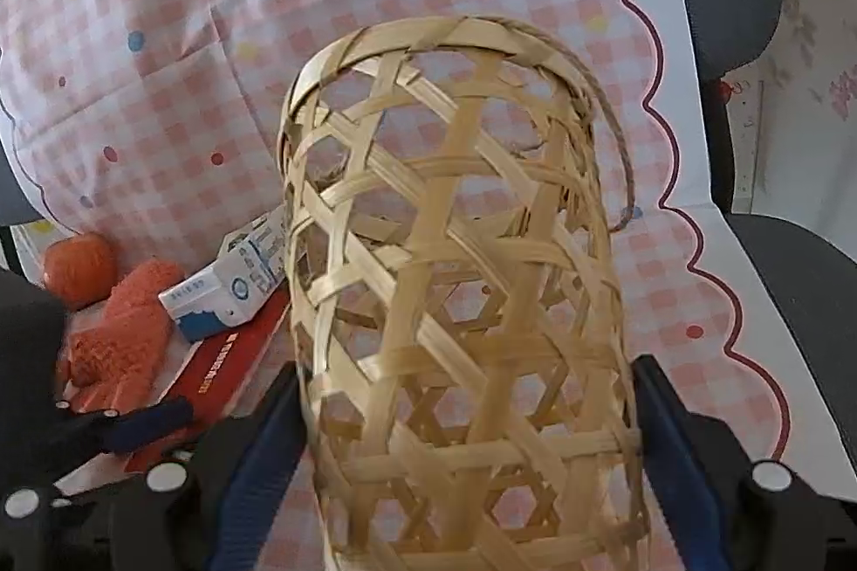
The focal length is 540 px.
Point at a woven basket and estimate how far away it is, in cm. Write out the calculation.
Position in the image: (455, 316)
Opposite edges: (301, 374), (623, 350)
Span in the image = sqrt((623 - 301)^2 + (374 - 350)^2) = 323 px
True span: about 6.2 cm
Depth = focal length * true span / span in the image = 540 * 6.2 / 323 = 10.4 cm
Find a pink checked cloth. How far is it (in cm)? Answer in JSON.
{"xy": [150, 28], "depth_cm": 31.3}
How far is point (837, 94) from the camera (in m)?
0.470
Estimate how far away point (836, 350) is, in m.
0.216
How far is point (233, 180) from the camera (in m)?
0.380
